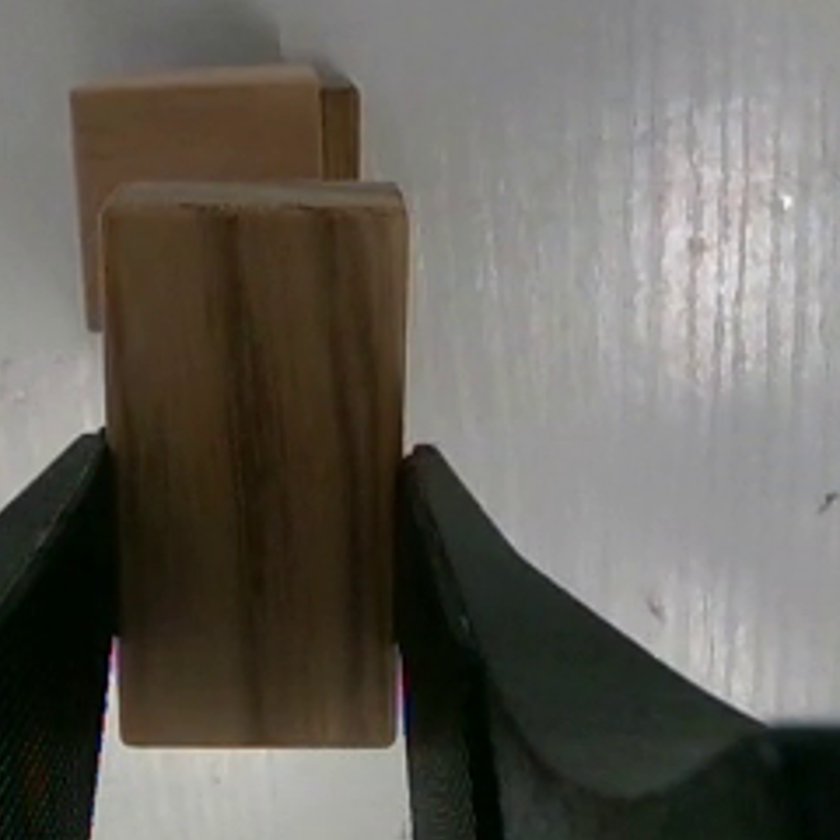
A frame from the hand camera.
Operator: Is the measured width of the light tan block at pixel (257, 372) above 0.067 meters? Format: JSON
Robot: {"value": false}
Operator: When the wood block tower is moved to the light tan block at pixel (257, 372), is the motion up or down in the image? Format: JSON
Robot: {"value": "down"}
Operator: Which direction must the light tan block at pixel (257, 372) be moved, horizontally, to be centred in the photograph? Format: JSON
Robot: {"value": "right"}
